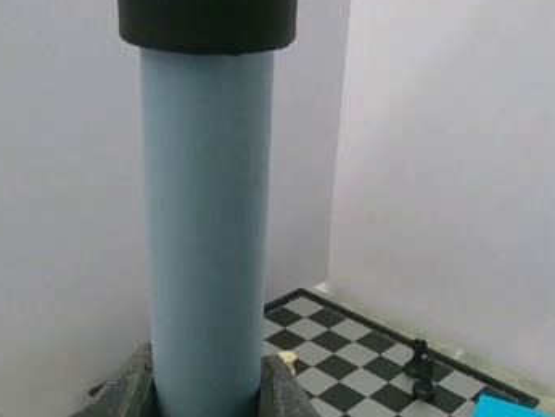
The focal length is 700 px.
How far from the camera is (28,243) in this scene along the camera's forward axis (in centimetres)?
56.7

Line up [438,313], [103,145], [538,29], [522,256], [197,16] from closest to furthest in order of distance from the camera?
1. [197,16]
2. [103,145]
3. [538,29]
4. [522,256]
5. [438,313]

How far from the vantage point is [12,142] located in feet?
1.762

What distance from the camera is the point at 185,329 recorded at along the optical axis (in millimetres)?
107

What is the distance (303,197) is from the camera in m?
0.863

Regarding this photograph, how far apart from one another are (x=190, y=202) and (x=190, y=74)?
0.058ft

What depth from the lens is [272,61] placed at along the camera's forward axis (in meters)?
0.097

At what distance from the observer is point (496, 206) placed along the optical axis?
77.5 centimetres

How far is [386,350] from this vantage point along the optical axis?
75.4cm

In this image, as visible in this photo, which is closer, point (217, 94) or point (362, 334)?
point (217, 94)

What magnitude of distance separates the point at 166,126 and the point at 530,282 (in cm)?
74.2

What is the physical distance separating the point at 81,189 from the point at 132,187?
2.28 inches

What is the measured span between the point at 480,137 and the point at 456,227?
0.108 m

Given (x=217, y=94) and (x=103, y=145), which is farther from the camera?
(x=103, y=145)

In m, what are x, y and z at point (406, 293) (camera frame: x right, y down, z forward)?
(0.161, 0.108, 0.878)

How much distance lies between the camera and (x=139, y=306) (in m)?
0.684

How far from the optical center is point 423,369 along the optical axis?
704 millimetres

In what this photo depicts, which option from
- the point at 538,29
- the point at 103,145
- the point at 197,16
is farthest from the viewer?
the point at 538,29

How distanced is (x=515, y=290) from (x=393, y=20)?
0.330 m

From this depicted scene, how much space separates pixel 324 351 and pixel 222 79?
0.680 m

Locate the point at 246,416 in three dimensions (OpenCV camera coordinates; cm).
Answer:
(-0.5, 3.6, 11.7)

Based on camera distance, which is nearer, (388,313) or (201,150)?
(201,150)

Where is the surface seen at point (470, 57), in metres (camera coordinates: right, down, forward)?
(0.201, -0.156, 0.754)
